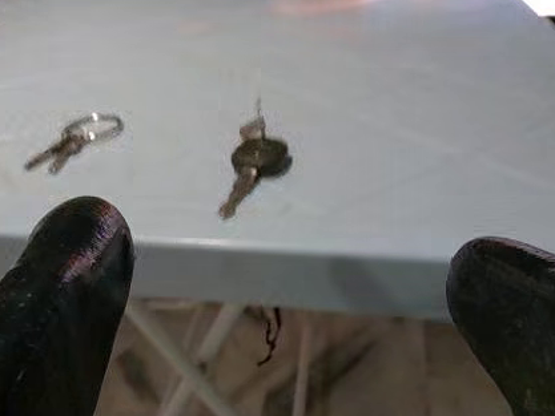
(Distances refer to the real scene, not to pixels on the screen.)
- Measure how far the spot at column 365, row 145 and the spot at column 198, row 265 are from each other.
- 14.1 cm
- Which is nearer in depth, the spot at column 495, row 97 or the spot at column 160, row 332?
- the spot at column 495, row 97
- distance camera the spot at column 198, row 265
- 28.7 cm
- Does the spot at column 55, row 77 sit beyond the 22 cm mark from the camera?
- yes
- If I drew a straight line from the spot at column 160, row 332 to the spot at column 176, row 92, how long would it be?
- 28.1 cm
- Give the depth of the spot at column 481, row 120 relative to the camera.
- 38.4 cm
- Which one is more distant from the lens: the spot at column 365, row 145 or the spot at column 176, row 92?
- the spot at column 176, row 92
